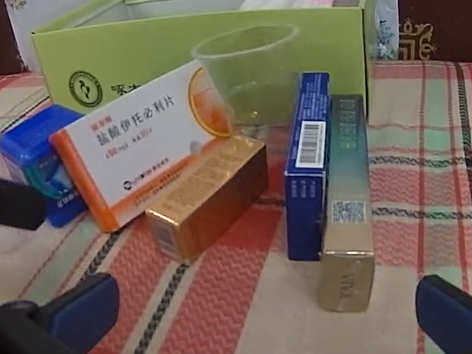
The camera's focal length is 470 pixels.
To get the green box at (133, 34) out of the picture by the shortest sideways route, do I slide it right or left?

Left

If only the left half of the picture were kept, would the blue medicine box at (311, 141) be cropped out?

Yes

